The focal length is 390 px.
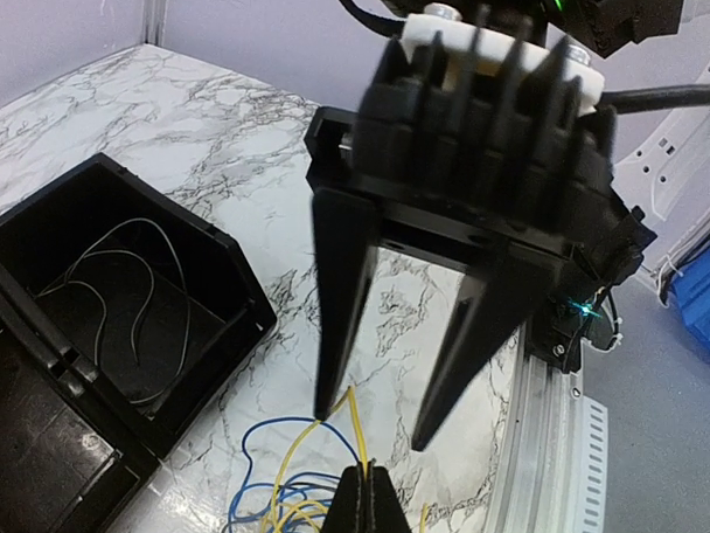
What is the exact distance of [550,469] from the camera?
10.66 inches

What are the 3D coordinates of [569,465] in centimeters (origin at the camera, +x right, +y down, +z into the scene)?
(18.5, 17.1, 27.6)

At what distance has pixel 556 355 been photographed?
0.34 m

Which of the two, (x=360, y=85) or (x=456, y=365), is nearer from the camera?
(x=456, y=365)

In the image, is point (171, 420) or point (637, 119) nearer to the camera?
point (171, 420)

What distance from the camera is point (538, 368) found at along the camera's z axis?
340 millimetres

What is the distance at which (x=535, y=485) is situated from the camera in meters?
0.26

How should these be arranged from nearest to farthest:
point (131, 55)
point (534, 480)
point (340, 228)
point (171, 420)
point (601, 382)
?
point (340, 228)
point (171, 420)
point (534, 480)
point (601, 382)
point (131, 55)

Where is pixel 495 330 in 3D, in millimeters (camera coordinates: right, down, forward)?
(43, 20, 115)

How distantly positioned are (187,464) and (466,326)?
0.19 metres

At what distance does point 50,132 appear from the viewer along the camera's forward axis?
0.36 metres

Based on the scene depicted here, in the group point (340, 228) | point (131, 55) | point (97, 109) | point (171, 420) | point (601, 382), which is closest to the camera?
point (340, 228)

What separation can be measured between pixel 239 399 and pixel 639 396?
421mm

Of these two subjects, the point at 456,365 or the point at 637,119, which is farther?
the point at 637,119

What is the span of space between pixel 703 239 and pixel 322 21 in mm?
684

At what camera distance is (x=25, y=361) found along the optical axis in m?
0.20

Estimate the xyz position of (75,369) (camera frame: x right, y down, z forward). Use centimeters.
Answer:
(-13.1, 4.7, 14.8)

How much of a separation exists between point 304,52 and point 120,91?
28.1cm

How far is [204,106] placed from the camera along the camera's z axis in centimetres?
46.2

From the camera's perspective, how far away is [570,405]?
12.60 inches

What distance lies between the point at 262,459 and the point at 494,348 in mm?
175

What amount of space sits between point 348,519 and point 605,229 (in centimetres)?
34.4

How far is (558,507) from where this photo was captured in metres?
0.25
